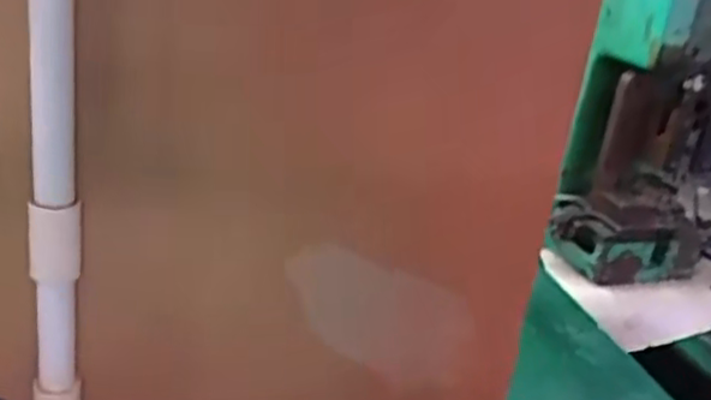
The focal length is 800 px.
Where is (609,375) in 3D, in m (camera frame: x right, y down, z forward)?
(0.188, 0.130, 0.603)

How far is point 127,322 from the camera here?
0.440m

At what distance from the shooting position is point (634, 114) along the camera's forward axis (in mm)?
860

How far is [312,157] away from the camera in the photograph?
378 mm

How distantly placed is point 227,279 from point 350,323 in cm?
7.9

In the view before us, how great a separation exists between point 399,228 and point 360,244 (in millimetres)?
23

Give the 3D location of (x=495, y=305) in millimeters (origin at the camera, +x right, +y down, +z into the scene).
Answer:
(84, 64, 488)

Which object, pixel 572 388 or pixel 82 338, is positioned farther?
pixel 572 388

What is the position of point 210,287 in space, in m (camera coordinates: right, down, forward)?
(-0.081, 0.049, 0.442)

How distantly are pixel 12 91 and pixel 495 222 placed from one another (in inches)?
10.67

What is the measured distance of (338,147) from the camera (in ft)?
1.228

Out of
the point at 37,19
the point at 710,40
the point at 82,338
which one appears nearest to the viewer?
the point at 37,19

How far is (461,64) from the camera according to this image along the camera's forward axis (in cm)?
36.3

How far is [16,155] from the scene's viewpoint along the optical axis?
0.422 metres

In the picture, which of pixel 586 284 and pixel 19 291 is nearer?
pixel 19 291

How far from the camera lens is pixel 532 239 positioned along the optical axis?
0.478 metres

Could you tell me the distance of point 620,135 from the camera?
2.859ft

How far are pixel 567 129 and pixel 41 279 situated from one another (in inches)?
11.45

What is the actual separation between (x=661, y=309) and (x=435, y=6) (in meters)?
0.659

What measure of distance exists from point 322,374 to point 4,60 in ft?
0.814

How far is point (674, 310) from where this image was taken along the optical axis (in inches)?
34.37

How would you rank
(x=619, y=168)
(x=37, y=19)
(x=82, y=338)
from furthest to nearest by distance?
(x=619, y=168) > (x=82, y=338) > (x=37, y=19)

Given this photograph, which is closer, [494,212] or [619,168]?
[494,212]
